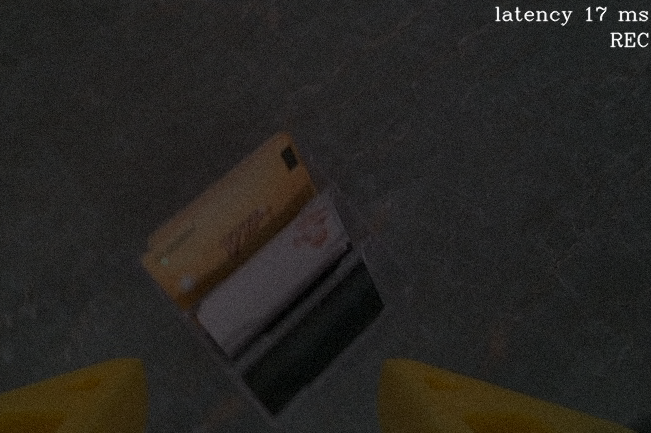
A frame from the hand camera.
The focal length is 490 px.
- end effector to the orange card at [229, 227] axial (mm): 143
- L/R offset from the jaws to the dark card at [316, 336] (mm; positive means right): 28
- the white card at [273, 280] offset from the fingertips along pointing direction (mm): 134
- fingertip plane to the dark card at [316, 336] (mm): 120
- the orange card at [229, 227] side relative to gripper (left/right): left
